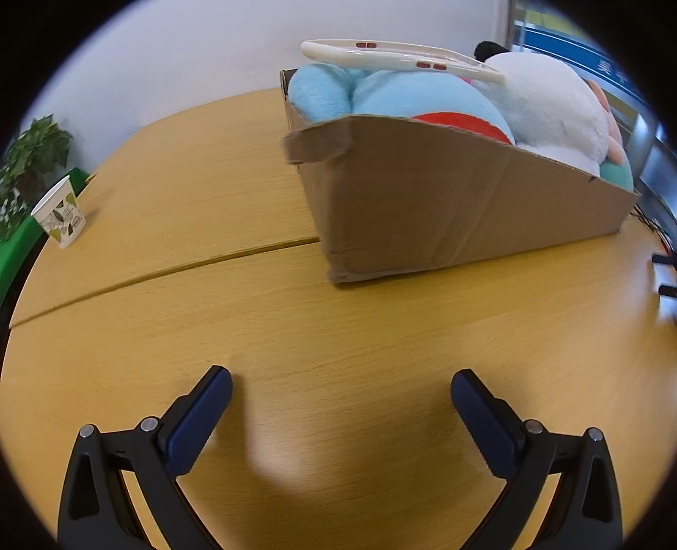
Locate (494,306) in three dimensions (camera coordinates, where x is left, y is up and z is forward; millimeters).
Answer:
(-107, -13, 155)

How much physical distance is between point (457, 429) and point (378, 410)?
4.5 cm

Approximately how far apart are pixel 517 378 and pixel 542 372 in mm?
24

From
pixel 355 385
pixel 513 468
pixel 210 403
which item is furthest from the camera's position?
pixel 355 385

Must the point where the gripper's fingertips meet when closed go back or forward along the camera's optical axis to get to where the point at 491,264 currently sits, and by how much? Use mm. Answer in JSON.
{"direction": "forward", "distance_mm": 45}

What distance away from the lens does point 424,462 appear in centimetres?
10.4

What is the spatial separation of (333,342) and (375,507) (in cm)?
9.3

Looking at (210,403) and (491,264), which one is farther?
(491,264)

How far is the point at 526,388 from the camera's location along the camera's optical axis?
122 millimetres

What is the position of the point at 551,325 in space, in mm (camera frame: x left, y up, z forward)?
(-160, -28, 146)

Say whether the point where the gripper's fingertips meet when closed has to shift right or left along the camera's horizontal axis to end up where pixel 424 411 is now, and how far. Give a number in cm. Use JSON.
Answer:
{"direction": "right", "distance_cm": 4.5}

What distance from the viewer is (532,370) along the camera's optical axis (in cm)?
12.8

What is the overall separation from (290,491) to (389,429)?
0.194ft

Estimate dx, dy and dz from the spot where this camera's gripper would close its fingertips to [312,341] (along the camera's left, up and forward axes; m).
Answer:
(0.014, 0.005, 0.012)

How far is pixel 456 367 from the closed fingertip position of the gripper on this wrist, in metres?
0.069

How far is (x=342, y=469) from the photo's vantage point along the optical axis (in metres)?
0.103

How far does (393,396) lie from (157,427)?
109mm

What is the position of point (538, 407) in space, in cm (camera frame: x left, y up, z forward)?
(-12.5, -7.5, 11.4)

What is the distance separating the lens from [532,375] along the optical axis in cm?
12.6

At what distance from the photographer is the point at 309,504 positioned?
0.300 feet

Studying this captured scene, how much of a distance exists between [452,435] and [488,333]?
69mm

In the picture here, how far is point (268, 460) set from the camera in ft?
0.341

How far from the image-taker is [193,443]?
70mm

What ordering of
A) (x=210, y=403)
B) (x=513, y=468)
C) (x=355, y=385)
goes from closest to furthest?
1. (x=513, y=468)
2. (x=210, y=403)
3. (x=355, y=385)

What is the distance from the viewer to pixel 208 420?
87 mm

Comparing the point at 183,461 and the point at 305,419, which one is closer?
the point at 183,461
